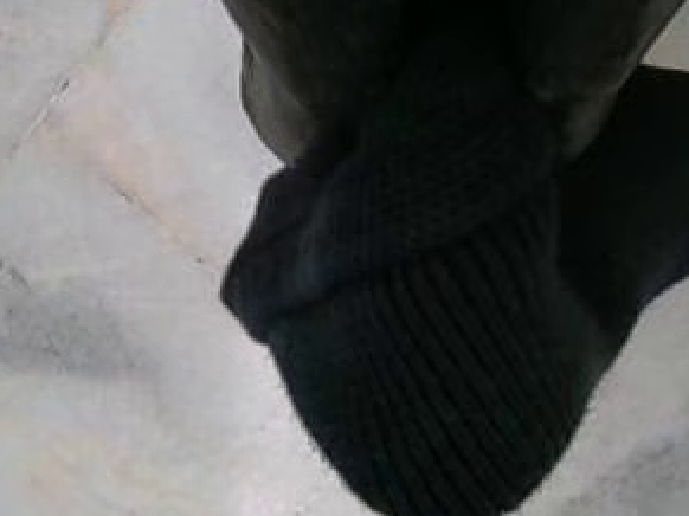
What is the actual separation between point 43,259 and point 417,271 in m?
0.638

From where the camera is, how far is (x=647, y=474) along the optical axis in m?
0.616

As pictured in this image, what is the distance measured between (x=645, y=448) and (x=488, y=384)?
0.596 m

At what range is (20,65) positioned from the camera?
645 millimetres

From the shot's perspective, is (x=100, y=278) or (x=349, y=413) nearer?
(x=349, y=413)

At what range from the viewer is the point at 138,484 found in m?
0.676

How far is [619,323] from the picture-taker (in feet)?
0.284

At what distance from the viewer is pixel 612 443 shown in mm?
618

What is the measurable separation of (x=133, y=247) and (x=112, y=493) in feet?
0.578

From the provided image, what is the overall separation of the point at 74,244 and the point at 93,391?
10.3 centimetres

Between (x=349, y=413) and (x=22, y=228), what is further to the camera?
(x=22, y=228)

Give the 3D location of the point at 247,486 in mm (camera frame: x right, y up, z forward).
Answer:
(-66, -157, 663)

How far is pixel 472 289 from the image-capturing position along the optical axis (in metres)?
0.061

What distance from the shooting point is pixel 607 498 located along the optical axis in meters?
0.622

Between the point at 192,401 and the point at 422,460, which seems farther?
the point at 192,401

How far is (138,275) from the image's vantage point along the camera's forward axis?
25.73 inches

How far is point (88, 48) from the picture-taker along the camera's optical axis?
0.636 m

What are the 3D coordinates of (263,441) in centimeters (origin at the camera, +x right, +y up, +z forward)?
(-5.4, -12.5, 65.7)

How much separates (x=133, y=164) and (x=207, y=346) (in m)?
0.132

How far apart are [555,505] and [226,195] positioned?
0.989 feet

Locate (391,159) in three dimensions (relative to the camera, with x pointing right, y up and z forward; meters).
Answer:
(0.003, 0.007, 0.064)
